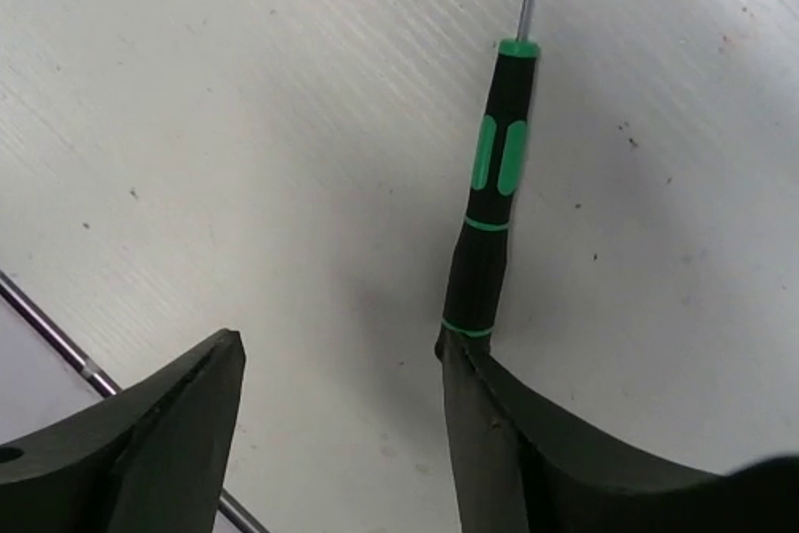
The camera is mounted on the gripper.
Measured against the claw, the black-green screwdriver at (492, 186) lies right.
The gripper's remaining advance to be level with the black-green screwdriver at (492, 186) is 4.7 cm.
